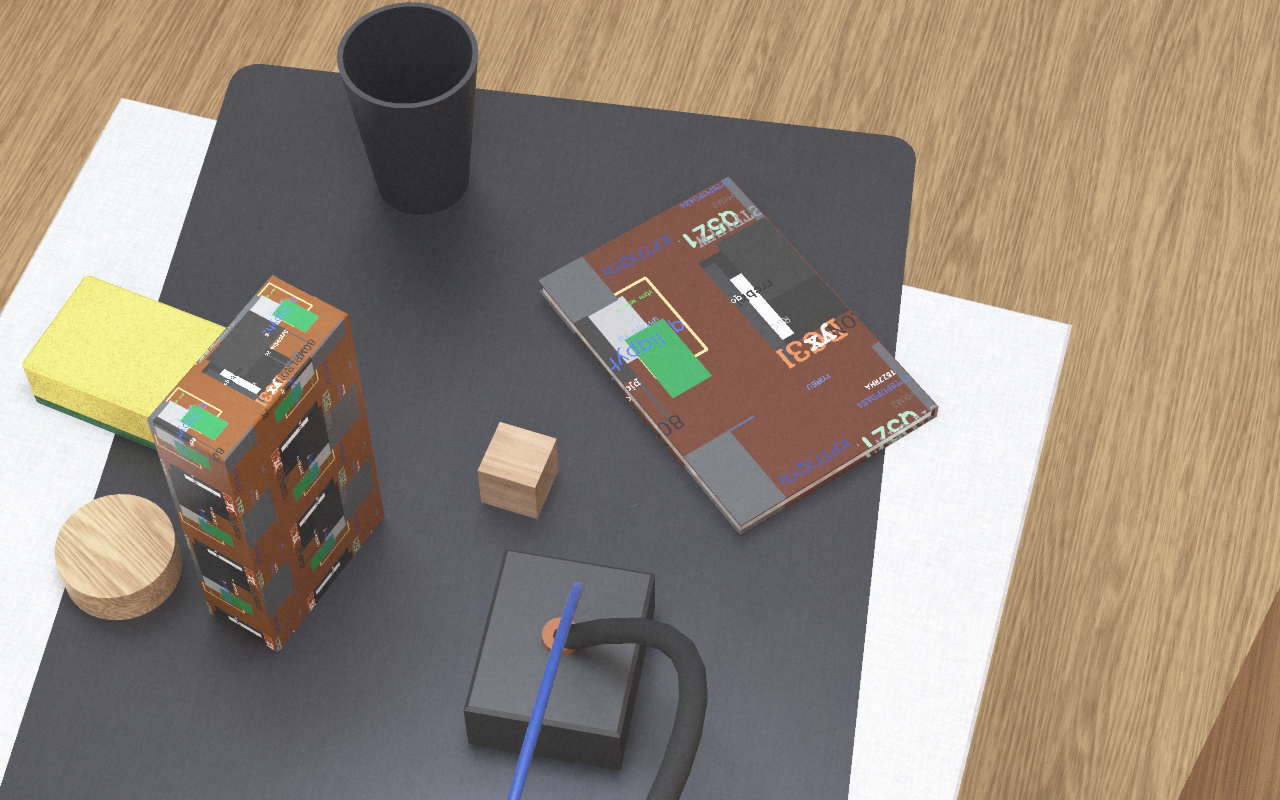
<question>From where this photo was taken, how far away is the book at (736, 354) (inches)? A rough figure will do. Just the number.</question>
<answer>47</answer>
<question>How far are the cube at (518, 470) and the sponge at (115, 357) from each other (inches)? A rough figure will do. Just the number.</question>
<answer>8</answer>
<question>How far away does the cube at (518, 470) sit from the point where this was shot (inches)? A rough figure will do. Just the number.</question>
<answer>45</answer>
<question>Camera distance of the sponge at (115, 357) (inches)? A rough figure will do. Just the number.</question>
<answer>46</answer>
